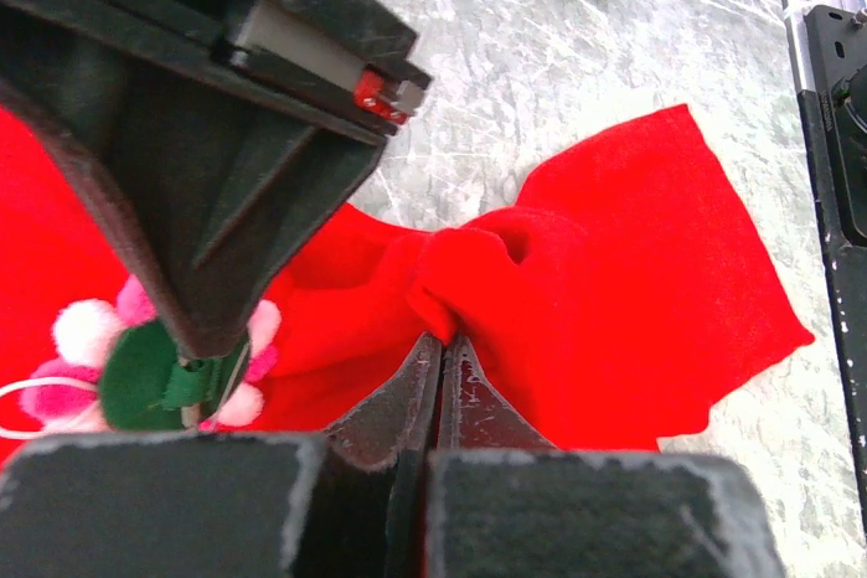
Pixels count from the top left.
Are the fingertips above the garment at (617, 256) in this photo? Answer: no
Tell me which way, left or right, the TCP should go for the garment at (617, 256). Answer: right
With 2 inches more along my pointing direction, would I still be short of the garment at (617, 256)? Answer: yes
